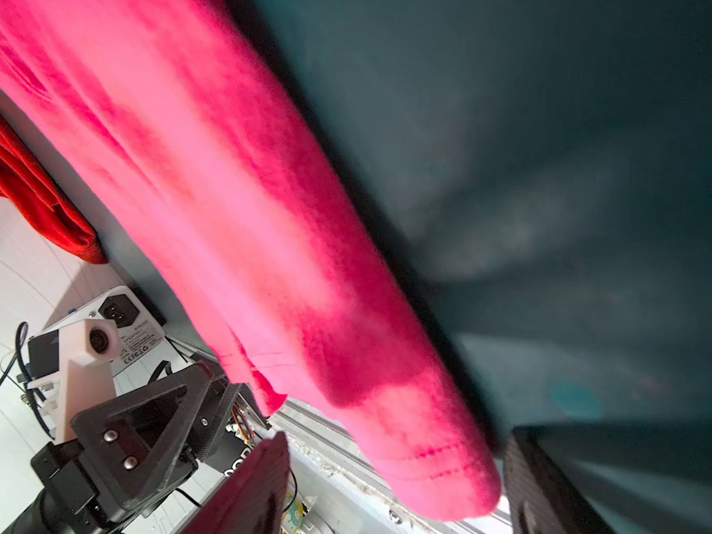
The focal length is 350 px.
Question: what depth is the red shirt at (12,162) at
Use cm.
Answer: 44 centimetres

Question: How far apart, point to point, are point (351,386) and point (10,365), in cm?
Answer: 69 centimetres

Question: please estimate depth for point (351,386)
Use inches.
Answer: 4 inches

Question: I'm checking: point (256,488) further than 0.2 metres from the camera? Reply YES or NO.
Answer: NO

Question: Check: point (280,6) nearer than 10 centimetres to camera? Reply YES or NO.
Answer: YES

